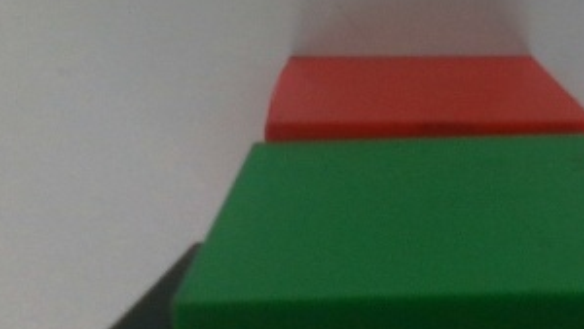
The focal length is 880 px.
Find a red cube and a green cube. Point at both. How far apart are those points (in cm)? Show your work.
Red cube: pixel (427, 100), depth ≈ 14.0 cm
Green cube: pixel (438, 269), depth ≈ 8.7 cm
Offset in the image plane ≈ 1.6 cm
Depth offset = 14.0 - 8.7 = 5.3 cm
Straight-line distance = √(offset in the image plane² + depth offset²) = √(1.6² + 5.3²) = 5.5 cm
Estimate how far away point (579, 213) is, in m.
0.104
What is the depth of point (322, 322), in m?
0.082
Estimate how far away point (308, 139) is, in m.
0.130
